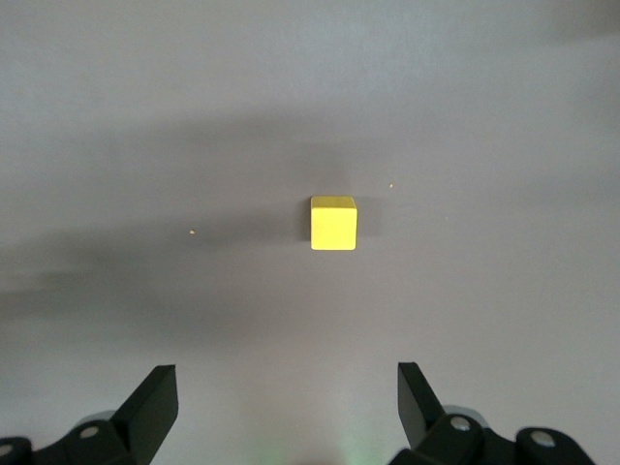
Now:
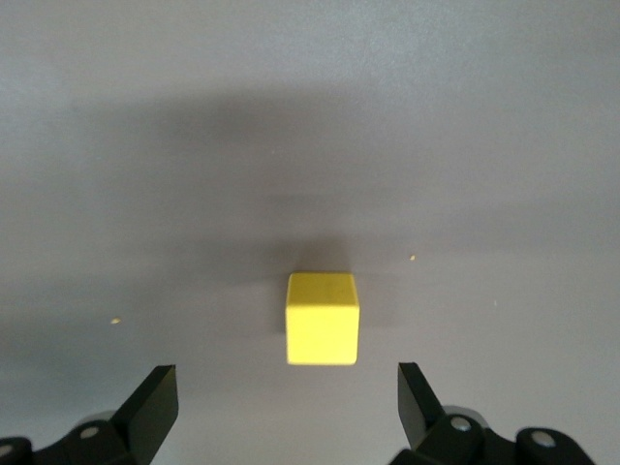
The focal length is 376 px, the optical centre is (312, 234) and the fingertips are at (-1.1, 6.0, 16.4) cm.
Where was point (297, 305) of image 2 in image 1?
[318, 207]
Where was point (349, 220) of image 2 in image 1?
[348, 160]
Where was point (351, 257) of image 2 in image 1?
[350, 186]
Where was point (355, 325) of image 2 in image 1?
[354, 221]
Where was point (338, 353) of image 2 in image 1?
[344, 241]
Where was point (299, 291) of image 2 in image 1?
[318, 202]
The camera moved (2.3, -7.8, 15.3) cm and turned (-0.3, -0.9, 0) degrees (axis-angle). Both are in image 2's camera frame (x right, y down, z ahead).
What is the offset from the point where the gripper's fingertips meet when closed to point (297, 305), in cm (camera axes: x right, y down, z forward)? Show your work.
Match in image 1: (318, 207)
Lens distortion: small
Corrected for the turn = (318, 207) rotated by (0.3, 0.9, 0) degrees = (324, 205)
Disparity in y = 205 - 305 = -100 px
Pixels from centre = 205 - 234 = -29 px
Depth = (focal length * move down - pixels from centre * move ahead) / disparity = (376 * (-7.8) - (-29) * 15.3) / (-100) = (-2932.8 - (-443.7)) / (-100) = -2489.1 / (-100) = 24.9 cm
Right of the camera = (x - centre x) * depth / focal length = (297 - 312) * 24.9 / 376 = -1.0 cm
Down from the camera = (y - centre y) * depth / focal length = (305 - 234) * 24.9 / 376 = 4.7 cm
From the fingertips = (right, down, depth) - fingertips = (-1.0, 4.7, 24.9) - (-1.1, 6.0, 16.4) = (0.1, -1.3, 8.5) cm
Between the fingers? no
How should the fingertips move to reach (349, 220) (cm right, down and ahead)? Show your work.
Match in image 1: (348, 160)
Lens distortion: small
Corrected for the turn = (348, 160) rotated by (0.3, 0.9, 0) degrees = (354, 158)
Disparity in y = 158 - 220 = -62 px
Pixels from centre = 158 - 234 = -76 px
Depth = (focal length * move down - pixels from centre * move ahead) / disparity = (376 * (-7.8) - (-76) * 15.3) / (-62) = (-2932.8 - (-1162.8)) / (-62) = -1770 / (-62) = 28.5 cm
Right of the camera = (x - centre x) * depth / focal length = (349 - 312) * 28.5 / 376 = 2.8 cm
Down from the camera = (y - centre y) * depth / focal length = (220 - 234) * 28.5 / 376 = -1.1 cm
From the fingertips = (right, down, depth) - fingertips = (2.8, -1.1, 28.5) - (-1.1, 6.0, 16.4) = (3.9, -7.1, 12.1) cm
Between the fingers? no
